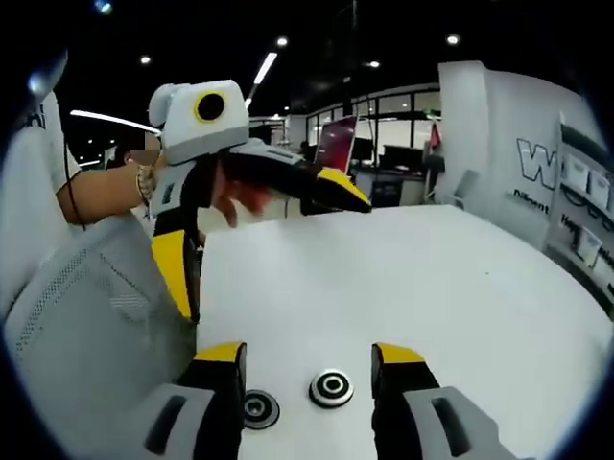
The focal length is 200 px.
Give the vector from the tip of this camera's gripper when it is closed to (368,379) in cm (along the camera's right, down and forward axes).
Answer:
(6.1, 8.8, 5.3)

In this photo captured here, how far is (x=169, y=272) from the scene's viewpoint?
8.9 centimetres

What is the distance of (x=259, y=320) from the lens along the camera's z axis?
10.21 inches

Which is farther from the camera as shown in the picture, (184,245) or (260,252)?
(260,252)

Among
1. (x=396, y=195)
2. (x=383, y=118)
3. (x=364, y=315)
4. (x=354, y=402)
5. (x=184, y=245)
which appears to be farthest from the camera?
(x=383, y=118)

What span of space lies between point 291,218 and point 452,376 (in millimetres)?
571

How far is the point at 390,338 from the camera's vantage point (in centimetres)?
23.0

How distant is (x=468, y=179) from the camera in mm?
1492

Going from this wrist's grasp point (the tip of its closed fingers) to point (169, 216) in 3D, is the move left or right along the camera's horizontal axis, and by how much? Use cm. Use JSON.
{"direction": "left", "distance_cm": 9.1}

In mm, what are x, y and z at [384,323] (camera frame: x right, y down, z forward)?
(104, 112, 254)

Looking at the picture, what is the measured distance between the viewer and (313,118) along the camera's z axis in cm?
426.7

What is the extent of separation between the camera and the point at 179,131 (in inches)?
4.26

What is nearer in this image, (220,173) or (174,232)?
(174,232)

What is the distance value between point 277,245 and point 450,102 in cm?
248.5

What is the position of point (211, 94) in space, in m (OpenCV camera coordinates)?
(-0.076, -0.115, 0.111)

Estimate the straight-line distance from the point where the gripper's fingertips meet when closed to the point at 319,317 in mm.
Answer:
149

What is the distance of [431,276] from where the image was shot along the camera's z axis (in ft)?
1.151

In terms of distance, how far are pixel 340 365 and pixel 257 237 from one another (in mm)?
378

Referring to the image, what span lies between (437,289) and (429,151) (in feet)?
7.403

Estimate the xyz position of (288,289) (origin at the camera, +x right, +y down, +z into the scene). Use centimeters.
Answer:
(-3.4, 7.5, 32.1)

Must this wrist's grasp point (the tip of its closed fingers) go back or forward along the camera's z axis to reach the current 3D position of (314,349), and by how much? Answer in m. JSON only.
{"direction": "forward", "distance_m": 0.095}

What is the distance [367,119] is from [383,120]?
0.345m

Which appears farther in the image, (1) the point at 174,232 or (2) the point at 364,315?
(2) the point at 364,315

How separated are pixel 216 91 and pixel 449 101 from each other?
258.2 centimetres

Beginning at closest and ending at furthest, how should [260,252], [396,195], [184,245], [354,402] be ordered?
[184,245] < [354,402] < [260,252] < [396,195]

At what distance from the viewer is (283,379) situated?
18.1cm

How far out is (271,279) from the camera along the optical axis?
346 mm
